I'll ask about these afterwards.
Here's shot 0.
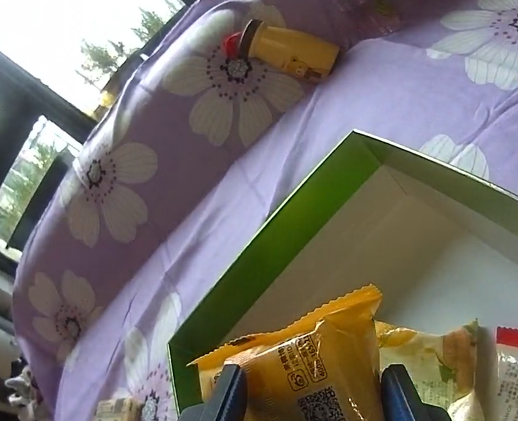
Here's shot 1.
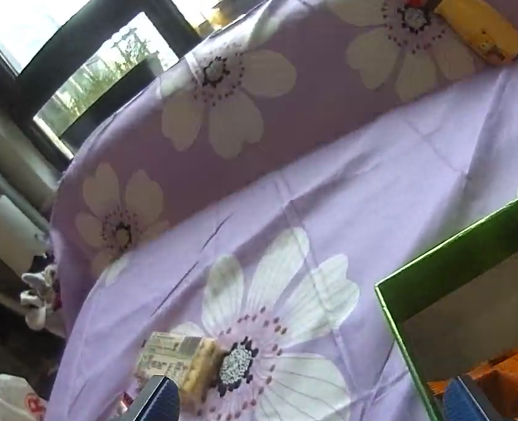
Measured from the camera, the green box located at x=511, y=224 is 6.4 in away.
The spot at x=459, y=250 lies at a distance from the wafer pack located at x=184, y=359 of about 9.7 in.
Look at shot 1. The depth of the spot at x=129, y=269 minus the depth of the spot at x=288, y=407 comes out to 12.8 in.
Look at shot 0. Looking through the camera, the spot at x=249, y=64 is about 22.4 in away.
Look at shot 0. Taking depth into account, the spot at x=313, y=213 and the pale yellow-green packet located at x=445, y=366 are 5.3 in apart.
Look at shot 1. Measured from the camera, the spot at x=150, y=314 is 16.7 in away.
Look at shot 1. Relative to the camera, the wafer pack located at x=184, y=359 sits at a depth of 12.2 in.
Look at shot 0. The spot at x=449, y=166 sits 6.0 in from the camera.
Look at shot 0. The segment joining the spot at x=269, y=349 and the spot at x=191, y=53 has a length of 22.4 in.
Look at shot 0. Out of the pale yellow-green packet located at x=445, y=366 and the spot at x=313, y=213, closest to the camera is the pale yellow-green packet located at x=445, y=366.
